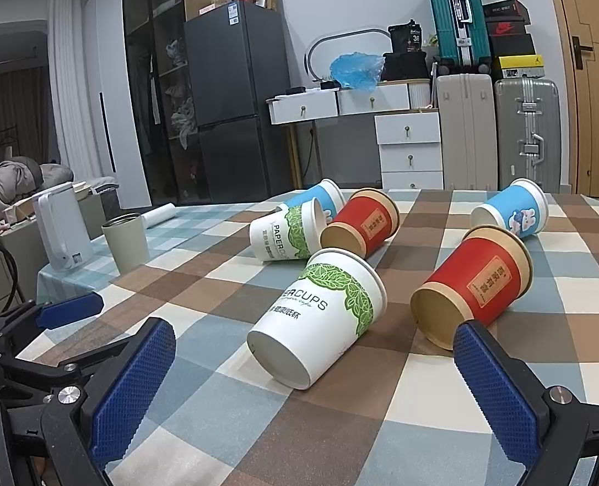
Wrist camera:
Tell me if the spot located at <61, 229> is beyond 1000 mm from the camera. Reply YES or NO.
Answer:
NO
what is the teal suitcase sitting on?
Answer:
the teal suitcase is on top of a light-colored upright suitcase.
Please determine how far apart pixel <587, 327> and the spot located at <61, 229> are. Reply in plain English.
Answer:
A string stretched from pixel <587, 327> to the spot located at <61, 229> would measure 1031 mm.
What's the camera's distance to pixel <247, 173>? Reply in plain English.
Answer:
The depth of pixel <247, 173> is 2157 mm.
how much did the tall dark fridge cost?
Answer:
i can't tell the fridge's price from the photo.
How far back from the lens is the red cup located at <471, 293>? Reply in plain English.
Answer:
The red cup located at <471, 293> is at a depth of 202 mm.
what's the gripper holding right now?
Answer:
nothing, it's open and empty
